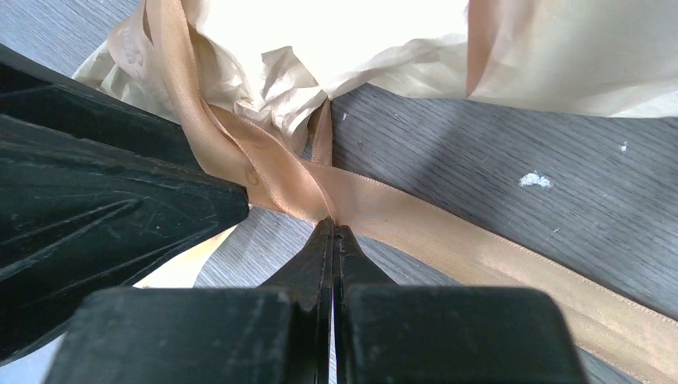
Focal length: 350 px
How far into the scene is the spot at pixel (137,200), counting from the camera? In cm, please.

About 9.9 cm from the camera.

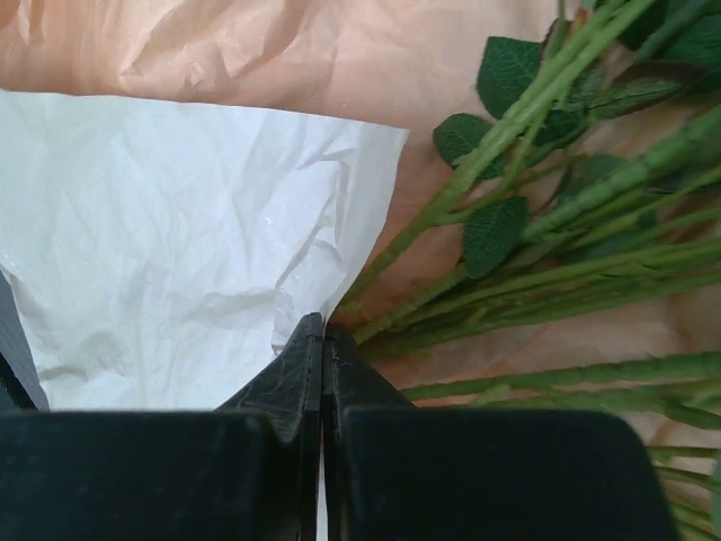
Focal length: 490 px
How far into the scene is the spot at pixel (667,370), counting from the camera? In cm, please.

About 13.7 cm from the camera.

